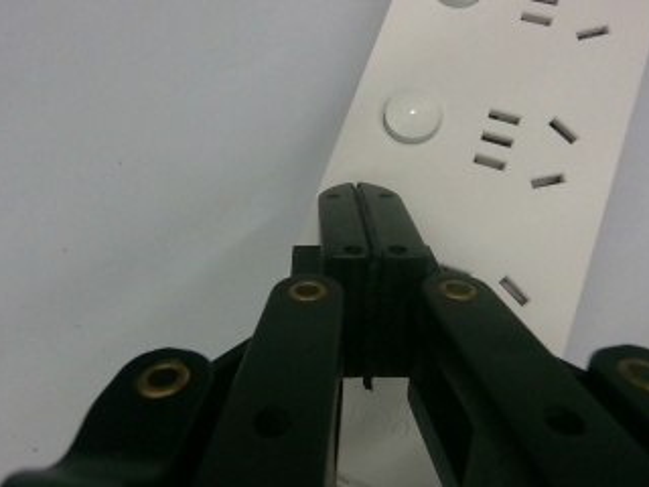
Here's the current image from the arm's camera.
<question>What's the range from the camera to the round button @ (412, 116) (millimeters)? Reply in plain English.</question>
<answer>The distance from the camera to the round button @ (412, 116) is 120mm.</answer>
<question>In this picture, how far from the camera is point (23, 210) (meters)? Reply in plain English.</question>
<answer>The depth of point (23, 210) is 0.171m.</answer>
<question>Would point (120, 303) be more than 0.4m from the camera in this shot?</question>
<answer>Nope.</answer>
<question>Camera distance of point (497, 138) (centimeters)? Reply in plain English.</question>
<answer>Measured from the camera, point (497, 138) is 11.8cm away.</answer>
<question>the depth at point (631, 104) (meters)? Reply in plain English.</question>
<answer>Point (631, 104) appears at a camera distance of 0.113m.</answer>
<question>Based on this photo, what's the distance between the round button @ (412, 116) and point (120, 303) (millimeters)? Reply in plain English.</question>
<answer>From the round button @ (412, 116) to point (120, 303) it is 117mm.</answer>
